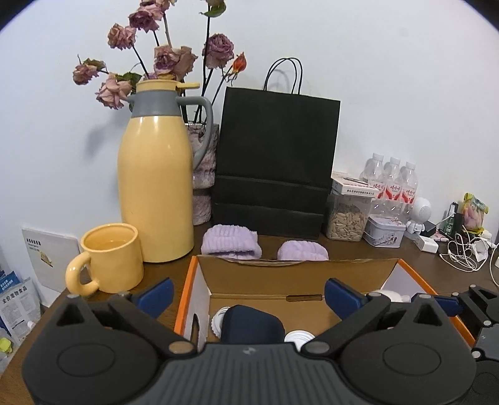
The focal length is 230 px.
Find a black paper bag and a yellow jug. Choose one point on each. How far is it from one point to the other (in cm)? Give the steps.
Black paper bag: pixel (278, 140), depth ≈ 47.0 cm
Yellow jug: pixel (156, 163), depth ≈ 33.1 cm
Offset in the image plane ≈ 22.2 cm
Depth offset = 47.0 - 33.1 = 13.9 cm
Distance = sqrt(offset in the image plane^2 + depth offset^2) = sqrt(22.2^2 + 13.9^2) = 26.2 cm
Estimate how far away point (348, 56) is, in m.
0.463
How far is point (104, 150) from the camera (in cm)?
58.0
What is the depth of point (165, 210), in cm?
36.3
